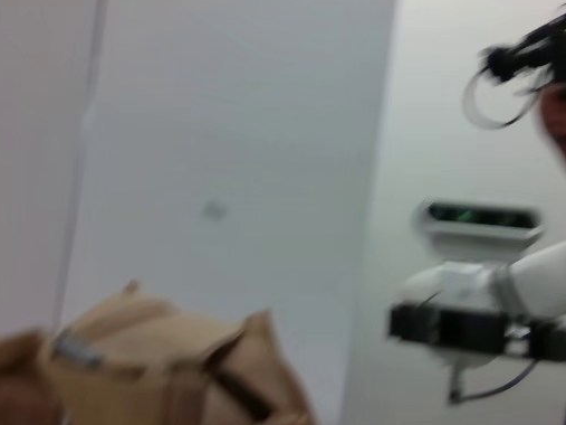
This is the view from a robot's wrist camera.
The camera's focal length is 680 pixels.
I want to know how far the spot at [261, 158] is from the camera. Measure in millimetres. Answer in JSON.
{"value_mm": 924}
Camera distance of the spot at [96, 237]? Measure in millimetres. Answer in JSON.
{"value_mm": 958}
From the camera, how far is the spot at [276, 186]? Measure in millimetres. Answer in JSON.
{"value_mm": 920}
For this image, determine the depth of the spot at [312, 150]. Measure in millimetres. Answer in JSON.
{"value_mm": 914}
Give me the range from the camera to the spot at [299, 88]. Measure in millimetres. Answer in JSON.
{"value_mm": 917}
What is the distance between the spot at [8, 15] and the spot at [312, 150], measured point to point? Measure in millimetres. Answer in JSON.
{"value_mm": 405}
